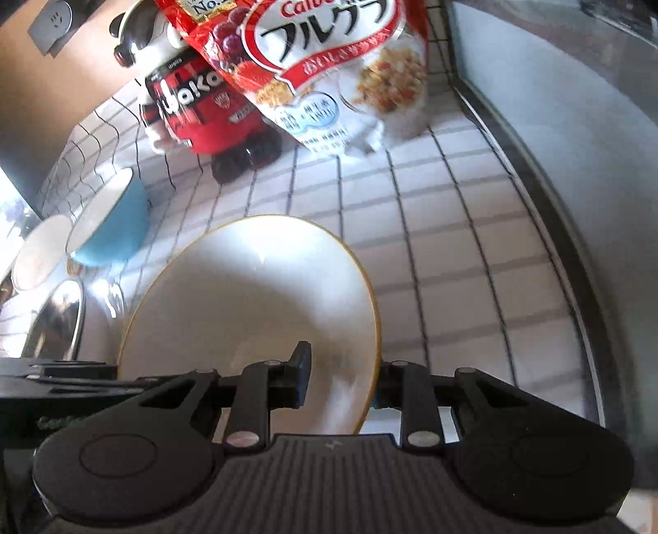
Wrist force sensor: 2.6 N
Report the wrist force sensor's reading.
The wrist force sensor reads 2.6 N.
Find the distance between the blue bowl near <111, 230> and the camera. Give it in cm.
27.3
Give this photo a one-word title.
Dishes
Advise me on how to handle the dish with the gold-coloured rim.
Grip it gently by the rim and keep it steady, since it could chip or break if knocked.
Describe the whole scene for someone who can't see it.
A black gripper reaches toward a large white dish with a gold-coloured rim on a white tiled surface. Smaller dishes sit to the left, including a light blue one, and a red Calbee bag lies at the top beside a black and red figure. A dark wire grid runs along the upper left.
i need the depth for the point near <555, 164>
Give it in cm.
13.2
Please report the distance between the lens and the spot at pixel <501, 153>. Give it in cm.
20.6
